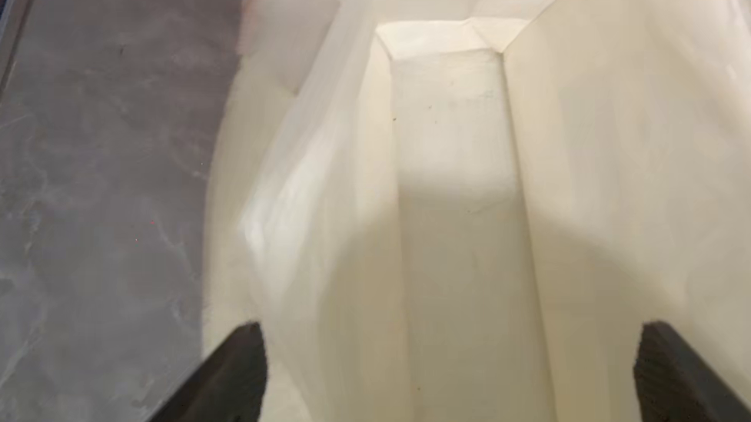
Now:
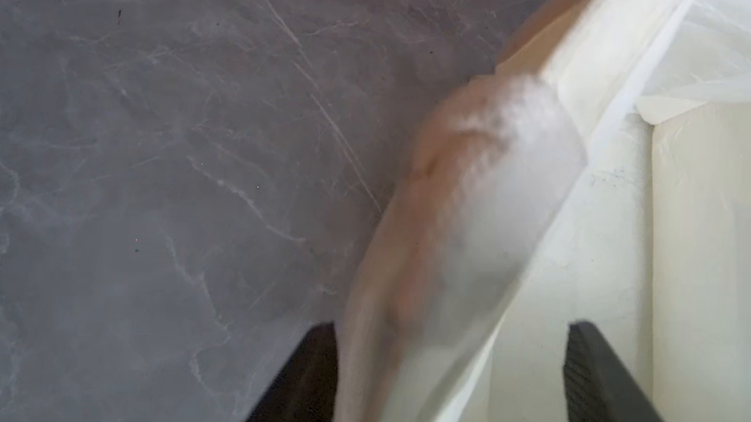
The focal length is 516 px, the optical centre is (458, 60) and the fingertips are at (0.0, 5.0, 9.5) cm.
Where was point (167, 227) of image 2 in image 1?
[155, 207]
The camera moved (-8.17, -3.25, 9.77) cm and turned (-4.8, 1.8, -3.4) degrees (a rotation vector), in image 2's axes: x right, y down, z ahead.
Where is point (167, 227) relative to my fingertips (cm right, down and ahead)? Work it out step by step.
Same point in image 1: (155, 207)
Lens distortion: small
Without the rotation = (155, 207) rotated by (4.8, -1.8, 3.4) degrees = (132, 145)
Shift in y = 145 - 227 = -82 px
Pixels from centre = 145 - 60 = 85 px
Depth = (focal length × move down - pixels from centre × move ahead) / shift = (516 × (-3.25) - 85 × 9.77) / (-82) = (-1677 - 830.45) / (-82) = -2507.45 / (-82) = 30.6 cm
Right of the camera ≈ -17.2 cm
Down from the camera ≈ 9.2 cm
From the fingertips = (right, down, depth) - fingertips = (-17.2, 9.2, 30.6) - (0.0, 5.0, 9.5) = (-17.2, 4.2, 21.1) cm
Between the fingers? no
